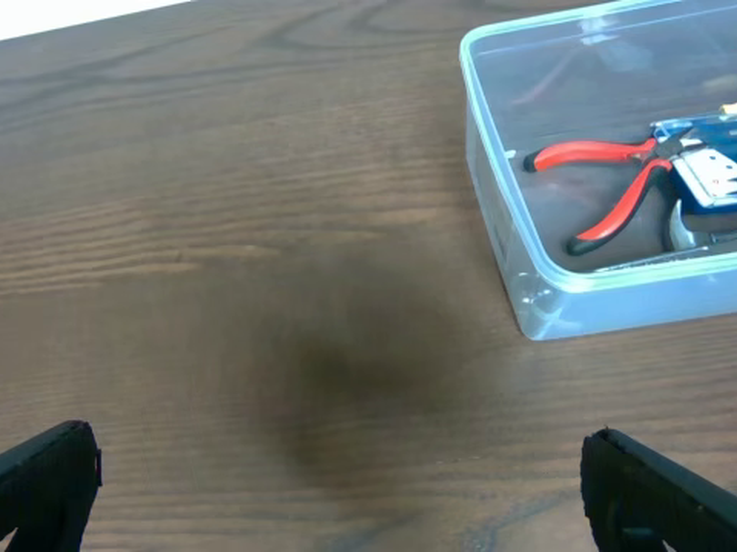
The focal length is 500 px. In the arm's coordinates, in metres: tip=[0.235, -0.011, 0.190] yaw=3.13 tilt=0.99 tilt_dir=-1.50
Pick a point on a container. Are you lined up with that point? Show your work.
Container: pixel (591, 71)
Going straight down, the gripper lands at: (385, 527)
Offset right in the image ≈ 0.153 m
Offset up in the image ≈ 0.272 m
Image right, in the arm's axes = (cos(yaw), sin(yaw)) = (cos(3.13), sin(3.13)) = (-1.000, 0.012)
Image up, in the arm's axes = (-sin(yaw), cos(yaw)) = (-0.012, -1.000)
Move = offset right × image right + offset up × image up = 0.153 × (-1.000, 0.012) + 0.272 × (-0.012, -1.000) = (-0.156, -0.270) m
New position = tip + move = (0.235, -0.011) + (-0.156, -0.270) = (0.079, -0.281) m
Distance to move = √((-0.156)² + (-0.270)²) = 0.312 m
Lined up (within 0.02 m)? 0.312 ≥ 0.02, so no
